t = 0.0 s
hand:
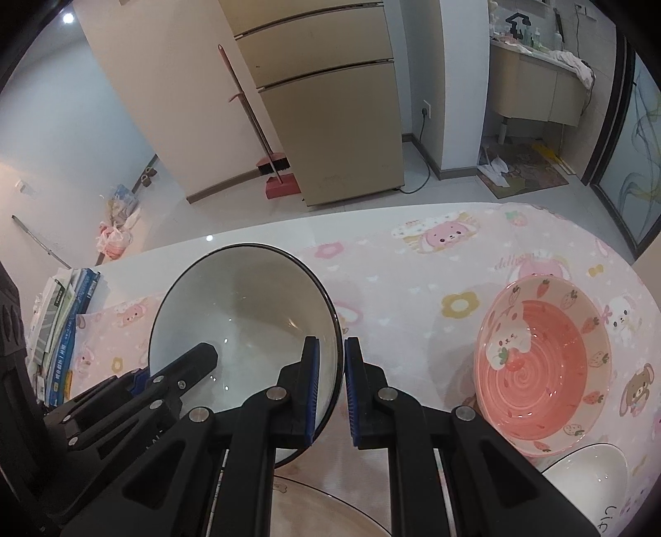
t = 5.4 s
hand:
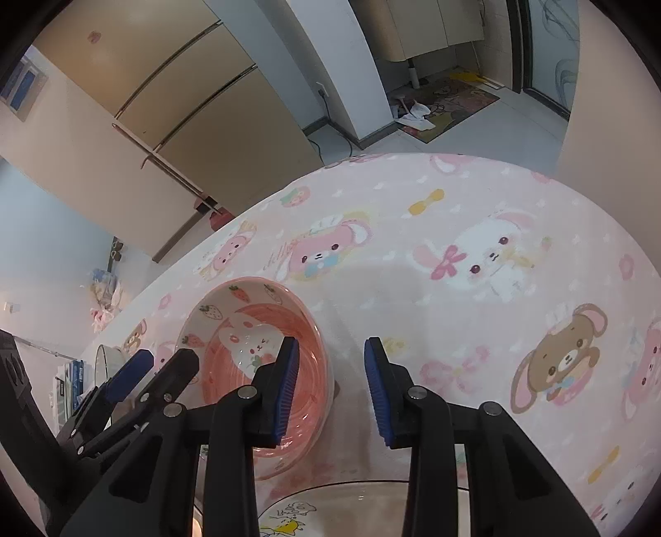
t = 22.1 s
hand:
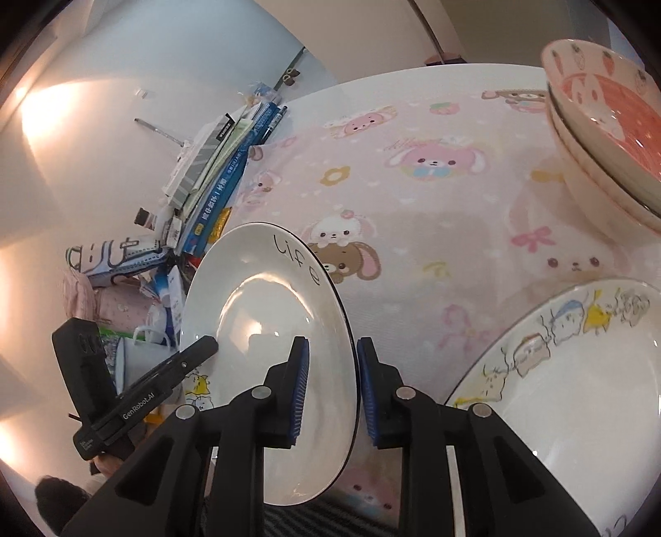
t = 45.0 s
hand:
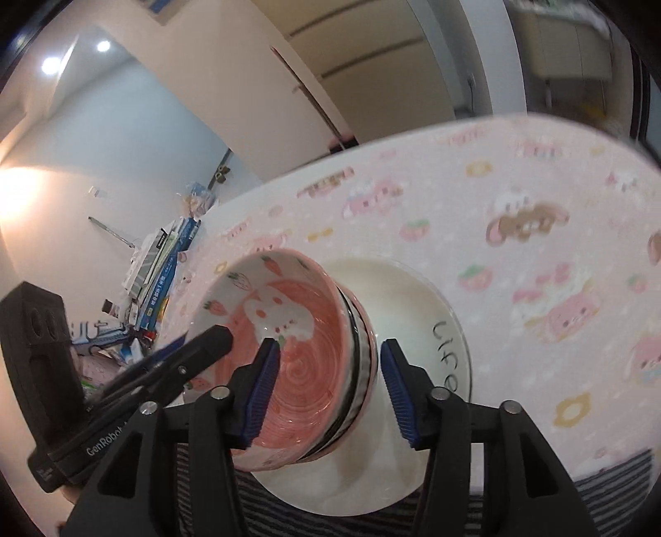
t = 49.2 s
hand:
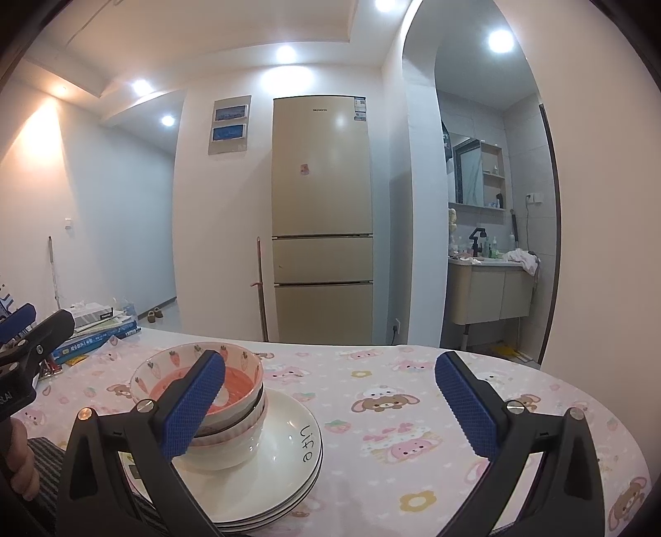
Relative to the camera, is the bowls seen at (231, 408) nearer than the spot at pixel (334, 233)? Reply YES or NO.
YES.

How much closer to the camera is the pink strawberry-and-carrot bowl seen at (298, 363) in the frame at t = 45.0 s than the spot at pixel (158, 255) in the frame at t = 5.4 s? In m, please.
1.47 meters.

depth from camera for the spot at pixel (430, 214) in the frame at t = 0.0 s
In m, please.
Approximately 0.24 meters.

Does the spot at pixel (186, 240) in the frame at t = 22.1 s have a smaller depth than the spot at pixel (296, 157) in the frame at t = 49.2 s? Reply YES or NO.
YES.

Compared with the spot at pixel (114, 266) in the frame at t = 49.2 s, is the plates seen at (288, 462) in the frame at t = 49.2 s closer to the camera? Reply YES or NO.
YES.

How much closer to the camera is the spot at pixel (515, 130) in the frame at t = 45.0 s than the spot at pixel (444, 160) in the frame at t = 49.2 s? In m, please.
1.05 meters.

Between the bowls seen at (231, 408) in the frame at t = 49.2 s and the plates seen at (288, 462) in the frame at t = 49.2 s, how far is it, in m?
Approximately 0.11 meters.

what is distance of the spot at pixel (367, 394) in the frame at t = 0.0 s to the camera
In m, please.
Approximately 0.08 meters.

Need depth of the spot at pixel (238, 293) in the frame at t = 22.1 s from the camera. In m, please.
Approximately 0.20 meters.

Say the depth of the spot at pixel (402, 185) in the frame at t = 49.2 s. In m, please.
Approximately 1.45 meters.

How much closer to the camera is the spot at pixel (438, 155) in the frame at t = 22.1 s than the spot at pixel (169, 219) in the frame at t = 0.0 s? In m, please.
1.46 meters.

